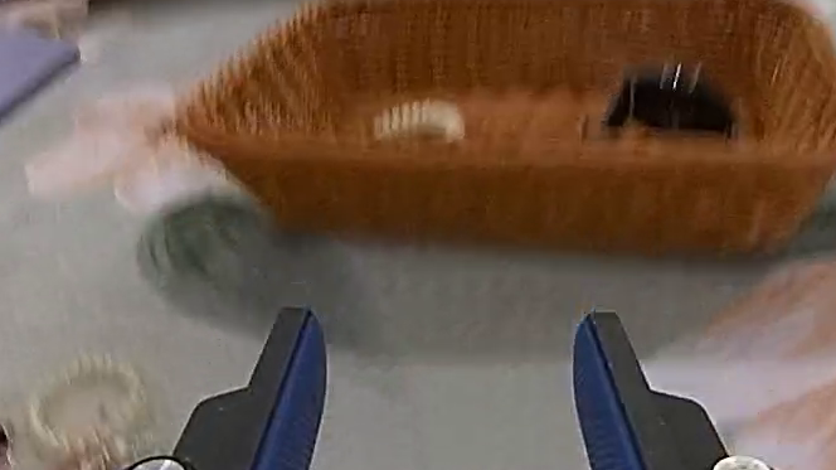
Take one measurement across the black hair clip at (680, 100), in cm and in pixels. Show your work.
True span: about 5.3 cm
Edges: (611, 97), (730, 103)
Apparent span = sqrt((730 - 611)^2 + (103 - 97)^2) = 119 px
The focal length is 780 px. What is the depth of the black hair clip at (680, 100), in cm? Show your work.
Distance = focal length * true span / apparent span = 780 * 5.3 / 119 = 34.7 cm
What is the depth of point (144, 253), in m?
0.355
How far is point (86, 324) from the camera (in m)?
0.311
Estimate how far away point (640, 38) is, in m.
0.423
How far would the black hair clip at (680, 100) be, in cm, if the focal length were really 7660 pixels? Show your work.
Distance = focal length * true span / apparent span = 7660 * 5.3 / 119 = 341.2 cm
